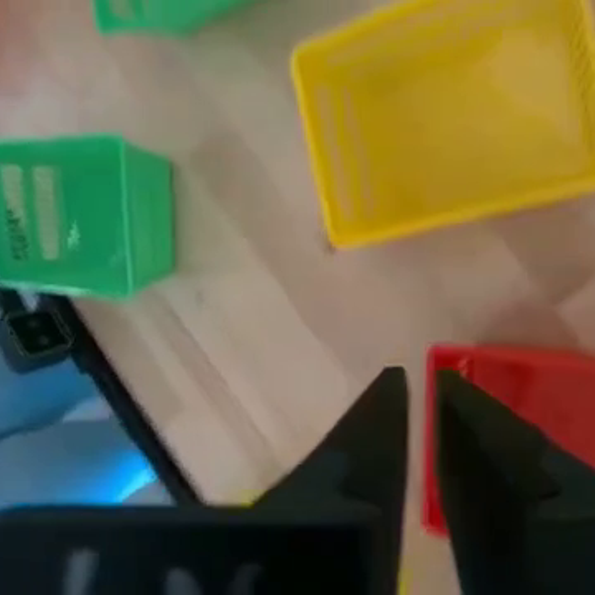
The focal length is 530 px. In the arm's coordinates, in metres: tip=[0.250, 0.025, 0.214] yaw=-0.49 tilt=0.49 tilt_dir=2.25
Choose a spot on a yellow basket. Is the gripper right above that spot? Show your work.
Yellow basket: at (456, 93)
Spot straight below the gripper: (561, 266)
Error right in the image: about -0.065 m
Error up in the image: about 0.101 m
Image right, in the arm's axes = (cos(yaw), sin(yaw)) = (cos(-0.49), sin(-0.49)) = (0.882, -0.471)
Image up, in the arm's axes = (-sin(yaw), cos(yaw)) = (0.471, 0.882)
Move = error right * image right + error up * image up = -0.065 * (0.882, -0.471) + 0.101 * (0.471, 0.882) = (-0.010, 0.120) m
Goal = tip + move = (0.250, 0.025) + (-0.010, 0.120) = (0.240, 0.145) m
Length of the move = sqrt((-0.010)^2 + 0.120^2) = 0.120 m
Lined up (within 0.02 m)? 0.120 >= 0.02, so no
